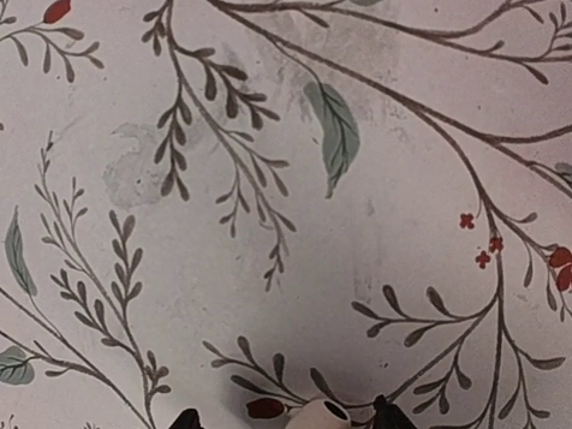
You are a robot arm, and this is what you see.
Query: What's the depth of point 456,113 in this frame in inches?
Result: Approx. 3.5 inches.
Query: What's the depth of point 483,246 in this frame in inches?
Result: Approx. 3.6 inches.
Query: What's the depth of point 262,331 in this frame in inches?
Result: Approx. 4.0 inches.
